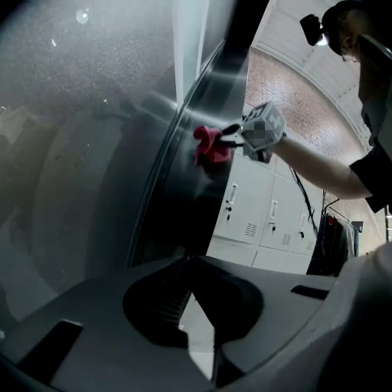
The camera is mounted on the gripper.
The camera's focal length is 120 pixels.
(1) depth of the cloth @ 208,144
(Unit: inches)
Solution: 12.0
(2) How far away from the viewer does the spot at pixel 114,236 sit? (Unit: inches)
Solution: 7.3
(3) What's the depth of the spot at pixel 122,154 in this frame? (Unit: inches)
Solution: 5.6
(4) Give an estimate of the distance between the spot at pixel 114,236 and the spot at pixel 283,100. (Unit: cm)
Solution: 242.5
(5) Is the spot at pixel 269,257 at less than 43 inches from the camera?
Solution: Yes
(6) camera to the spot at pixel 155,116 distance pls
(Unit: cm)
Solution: 18.9
